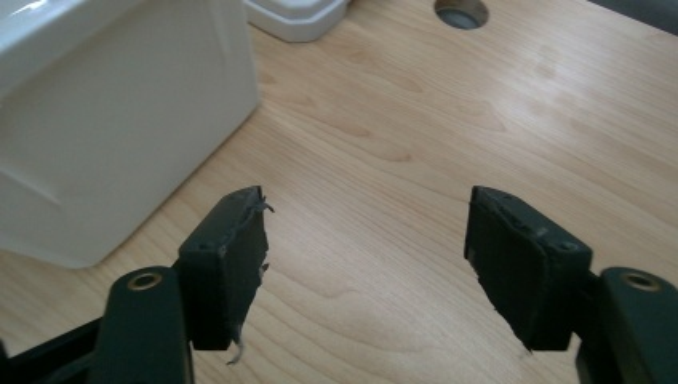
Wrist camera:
What distance separates the surface at column 95, row 170 from the camera? -> 15.3 cm
The surface at column 181, row 178 — depth? -> 21.1 cm
Not the pixel distance, the real one: how far is the surface at column 523, row 328 from the surface at column 181, row 178? -> 19.6 cm
how far away is the surface at column 669, row 172 from the camera in this shot -> 24.1 cm
